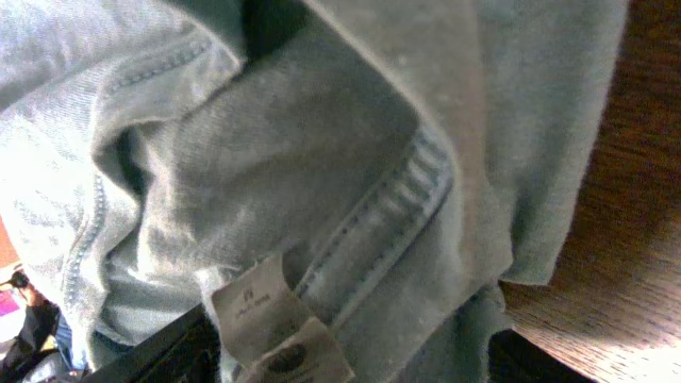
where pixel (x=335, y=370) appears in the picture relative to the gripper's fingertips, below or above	below
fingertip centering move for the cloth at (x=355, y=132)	right by 0.4 centimeters, up by 5.3 centimeters
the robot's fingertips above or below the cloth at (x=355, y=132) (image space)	below
